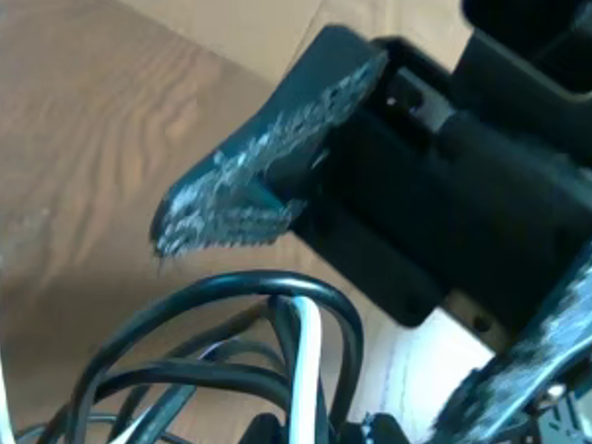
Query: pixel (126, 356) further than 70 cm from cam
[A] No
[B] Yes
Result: A
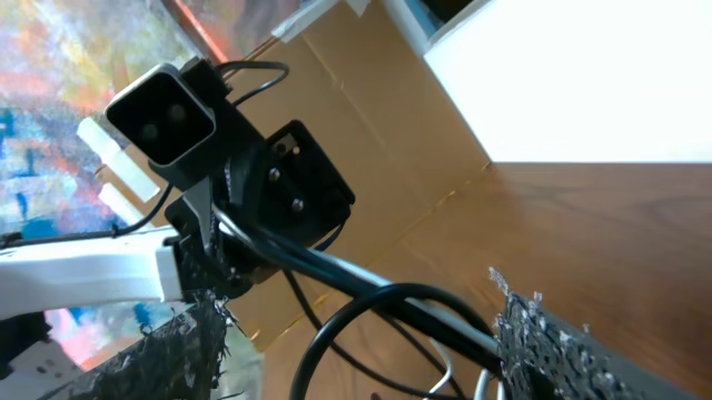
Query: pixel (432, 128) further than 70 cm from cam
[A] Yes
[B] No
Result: A
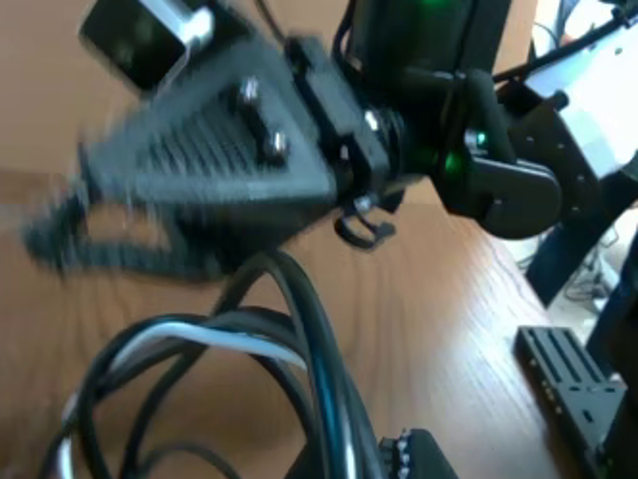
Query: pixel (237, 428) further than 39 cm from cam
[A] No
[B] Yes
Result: B
